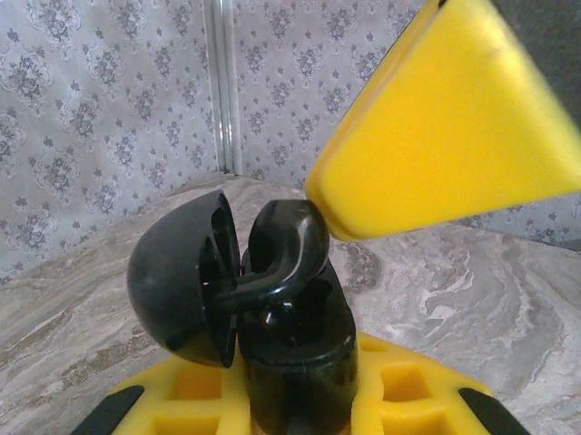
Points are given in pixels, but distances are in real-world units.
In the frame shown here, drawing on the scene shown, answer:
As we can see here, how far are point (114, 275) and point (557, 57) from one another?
50.4 cm

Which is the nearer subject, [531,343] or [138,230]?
[531,343]

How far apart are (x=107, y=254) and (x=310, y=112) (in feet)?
1.472

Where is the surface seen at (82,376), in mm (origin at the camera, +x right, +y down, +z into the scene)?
(-200, 149, 331)

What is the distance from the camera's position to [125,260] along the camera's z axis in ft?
1.609

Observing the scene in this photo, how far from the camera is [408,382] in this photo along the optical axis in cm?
6.9

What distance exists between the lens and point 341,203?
0.209 feet

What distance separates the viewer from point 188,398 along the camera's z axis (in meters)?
0.069

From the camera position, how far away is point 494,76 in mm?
48

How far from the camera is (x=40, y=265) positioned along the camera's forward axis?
0.479 metres

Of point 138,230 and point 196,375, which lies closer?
point 196,375

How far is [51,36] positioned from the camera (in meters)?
0.458

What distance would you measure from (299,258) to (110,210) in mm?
616

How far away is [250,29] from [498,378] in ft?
2.274

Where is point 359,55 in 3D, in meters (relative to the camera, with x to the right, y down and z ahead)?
(0.113, -0.287, 0.625)

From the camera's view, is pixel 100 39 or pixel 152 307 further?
pixel 100 39

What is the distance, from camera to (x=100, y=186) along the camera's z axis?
0.567 m
